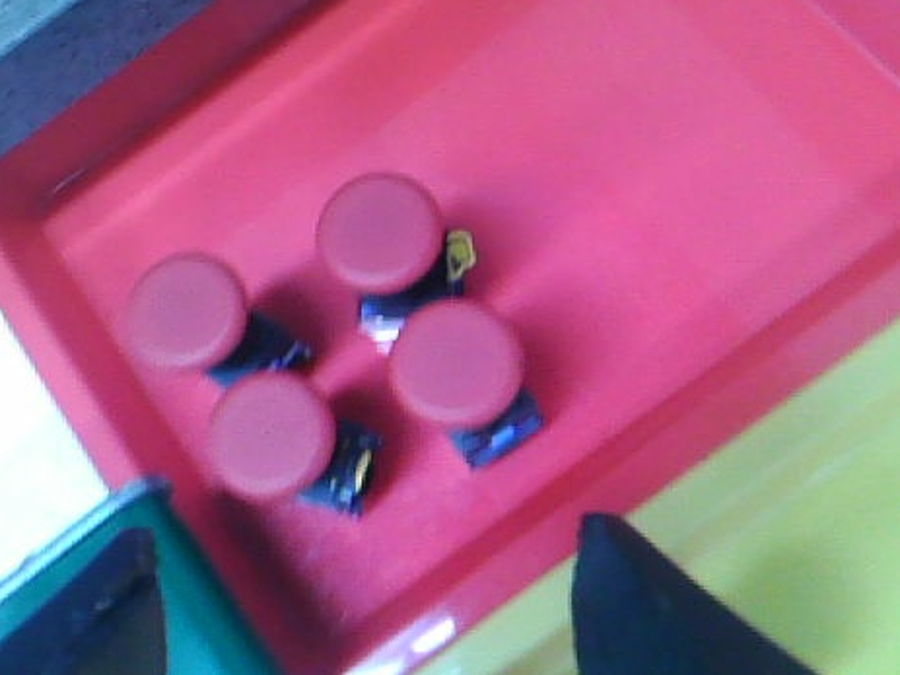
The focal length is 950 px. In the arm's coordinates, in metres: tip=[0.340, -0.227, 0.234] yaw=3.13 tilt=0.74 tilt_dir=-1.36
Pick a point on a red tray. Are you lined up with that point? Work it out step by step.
Red tray: at (679, 144)
Spot straight below the gripper: (511, 649)
Offset right in the image ≈ 0.070 m
Offset up in the image ≈ 0.168 m
Image right, in the arm's axes = (cos(yaw), sin(yaw)) = (cos(3.13), sin(3.13)) = (-1.000, 0.012)
Image up, in the arm's axes = (-sin(yaw), cos(yaw)) = (-0.012, -1.000)
Move = offset right × image right + offset up × image up = 0.070 × (-1.000, 0.012) + 0.168 × (-0.012, -1.000) = (-0.072, -0.167) m
New position = tip + move = (0.340, -0.227) + (-0.072, -0.167) = (0.268, -0.394) m
Length of the move = √((-0.072)² + (-0.167)²) = 0.182 m
Lined up (within 0.02 m)? 0.182 ≥ 0.02, so no
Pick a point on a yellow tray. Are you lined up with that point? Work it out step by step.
Yellow tray: at (834, 512)
Spot straight below the gripper: (511, 649)
Offset right in the image ≈ 0.102 m
Offset up in the image ≈ 0.039 m
Image right, in the arm's axes = (cos(yaw), sin(yaw)) = (cos(3.13), sin(3.13)) = (-1.000, 0.012)
Image up, in the arm's axes = (-sin(yaw), cos(yaw)) = (-0.012, -1.000)
Move = offset right × image right + offset up × image up = 0.102 × (-1.000, 0.012) + 0.039 × (-0.012, -1.000) = (-0.102, -0.038) m
New position = tip + move = (0.340, -0.227) + (-0.102, -0.038) = (0.238, -0.265) m
Length of the move = √((-0.102)² + (-0.038)²) = 0.109 m
Lined up (within 0.02 m)? 0.109 ≥ 0.02, so no
